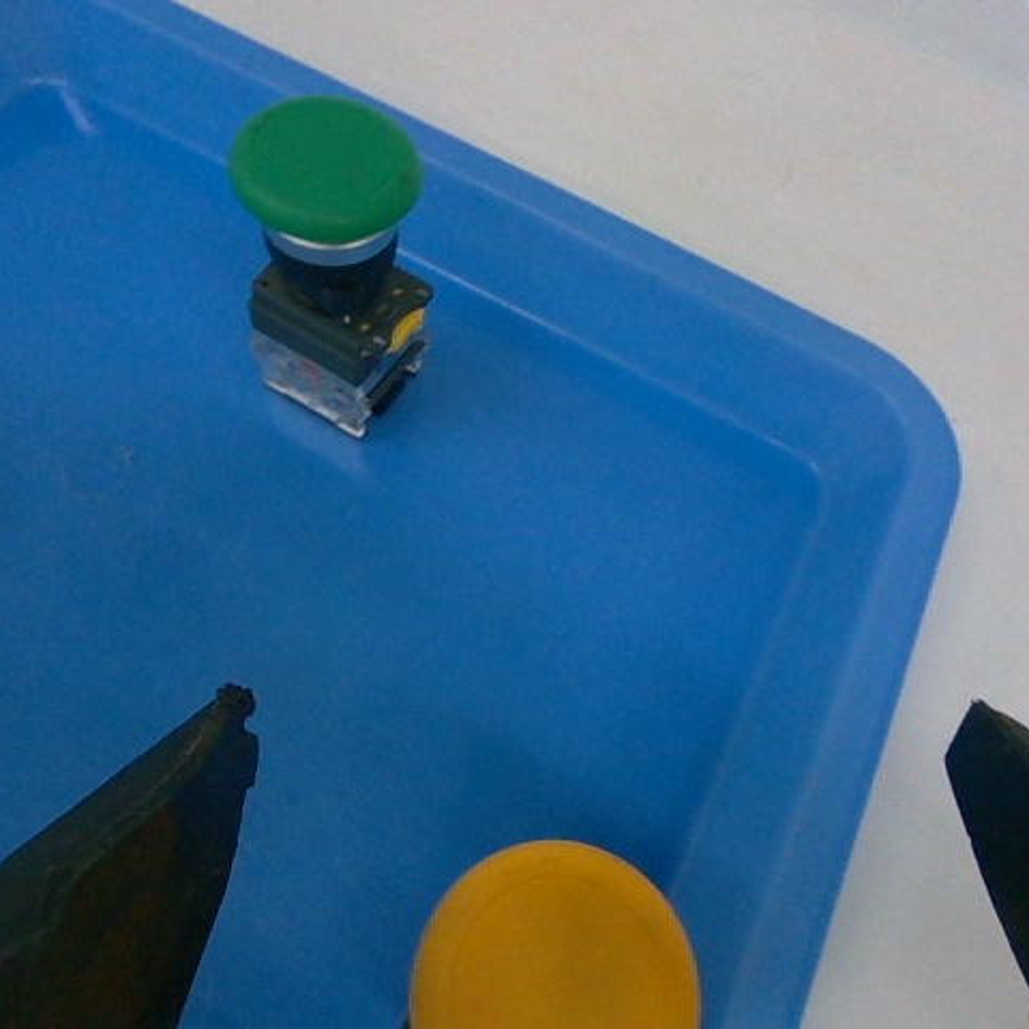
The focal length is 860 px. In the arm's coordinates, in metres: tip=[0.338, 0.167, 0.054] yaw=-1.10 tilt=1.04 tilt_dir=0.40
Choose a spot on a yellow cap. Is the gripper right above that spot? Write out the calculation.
Yellow cap: at (556, 937)
Spot straight below the gripper: (507, 864)
Gap right in the image ~ -0.001 m
Gap up in the image ~ -0.020 m
Image right, in the arm's axes = (cos(yaw), sin(yaw)) = (cos(-1.10), sin(-1.10)) = (0.454, -0.891)
Image up, in the arm's axes = (-sin(yaw), cos(yaw)) = (0.891, 0.454)
Move = gap right * image right + gap up * image up = -0.001 * (0.454, -0.891) + (-0.020) * (0.891, 0.454) = (-0.018, -0.008) m
Target = tip + move = (0.338, 0.167) + (-0.018, -0.008) = (0.320, 0.159) m
Distance to move = sqrt((-0.018)**2 + (-0.008)**2) = 0.01970 m
Lined up (within 0.02 m)? 0.01970 < 0.02, so yes
